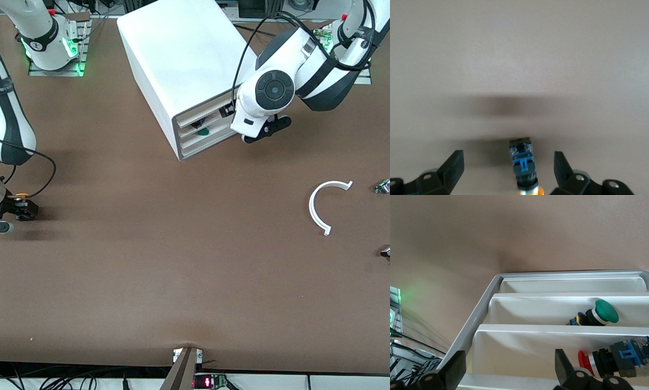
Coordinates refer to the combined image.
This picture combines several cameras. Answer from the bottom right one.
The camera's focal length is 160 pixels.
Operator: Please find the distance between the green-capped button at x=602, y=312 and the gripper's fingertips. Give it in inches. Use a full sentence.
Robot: The distance from the fingertips to the green-capped button at x=602, y=312 is 5.4 in.
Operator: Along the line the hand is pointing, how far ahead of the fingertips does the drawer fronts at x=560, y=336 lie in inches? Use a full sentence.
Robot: Moving straight along its axis, the tool tip reaches the level of the drawer fronts at x=560, y=336 after 1.0 in.
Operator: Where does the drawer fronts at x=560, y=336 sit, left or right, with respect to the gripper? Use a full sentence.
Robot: With respect to the fingers, the drawer fronts at x=560, y=336 is located on the right.
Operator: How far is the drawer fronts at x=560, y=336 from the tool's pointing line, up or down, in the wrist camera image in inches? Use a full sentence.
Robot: From the hand camera's perspective, the drawer fronts at x=560, y=336 is offset from the gripper centerline by 0.4 in up.
